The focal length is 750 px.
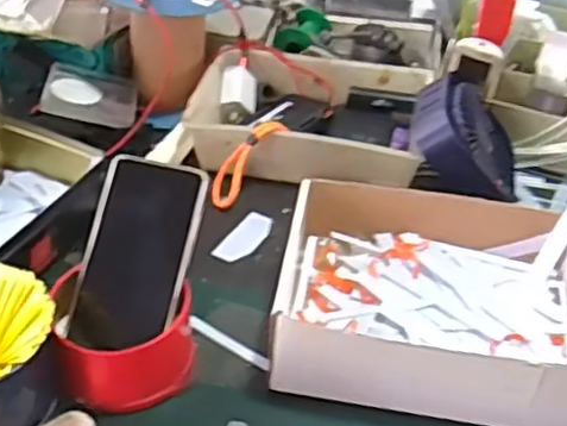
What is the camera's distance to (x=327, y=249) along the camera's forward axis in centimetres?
67.2

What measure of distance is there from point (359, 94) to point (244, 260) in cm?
27.1

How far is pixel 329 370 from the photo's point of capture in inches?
21.65

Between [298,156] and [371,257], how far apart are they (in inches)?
6.18

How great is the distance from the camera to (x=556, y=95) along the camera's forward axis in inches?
30.84

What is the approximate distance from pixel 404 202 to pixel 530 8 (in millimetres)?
355

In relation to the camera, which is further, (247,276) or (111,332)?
(247,276)

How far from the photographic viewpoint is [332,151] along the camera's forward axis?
2.482ft

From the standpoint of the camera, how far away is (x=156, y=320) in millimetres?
559

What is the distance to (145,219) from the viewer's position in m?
0.578

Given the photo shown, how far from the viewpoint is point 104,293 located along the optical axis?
576 millimetres

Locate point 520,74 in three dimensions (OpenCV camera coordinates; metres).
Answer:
(0.257, -0.151, 0.821)

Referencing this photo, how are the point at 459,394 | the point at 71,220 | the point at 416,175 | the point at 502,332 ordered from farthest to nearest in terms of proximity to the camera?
1. the point at 416,175
2. the point at 71,220
3. the point at 502,332
4. the point at 459,394

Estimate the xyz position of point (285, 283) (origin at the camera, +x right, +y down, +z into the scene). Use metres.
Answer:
(0.002, 0.059, 0.632)

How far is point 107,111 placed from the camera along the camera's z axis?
823 mm

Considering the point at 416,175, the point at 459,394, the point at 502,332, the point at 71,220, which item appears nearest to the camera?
the point at 459,394

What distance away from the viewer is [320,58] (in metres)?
0.864

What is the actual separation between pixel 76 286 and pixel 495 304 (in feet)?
1.107

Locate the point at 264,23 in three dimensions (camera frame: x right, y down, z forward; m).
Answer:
(-0.024, -0.241, 0.951)

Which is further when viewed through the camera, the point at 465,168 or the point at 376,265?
the point at 465,168

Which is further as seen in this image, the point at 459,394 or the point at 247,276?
the point at 247,276

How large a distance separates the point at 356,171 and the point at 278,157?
0.079m

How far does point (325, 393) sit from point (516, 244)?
0.756ft
